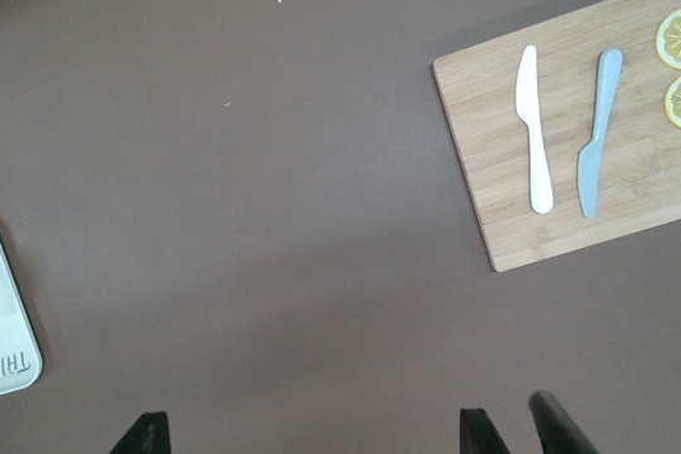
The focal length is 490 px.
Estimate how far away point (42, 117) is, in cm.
57.6
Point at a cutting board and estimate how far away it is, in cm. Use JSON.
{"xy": [665, 173], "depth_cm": 51.5}
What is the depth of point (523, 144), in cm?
52.3
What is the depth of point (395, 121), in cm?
54.2
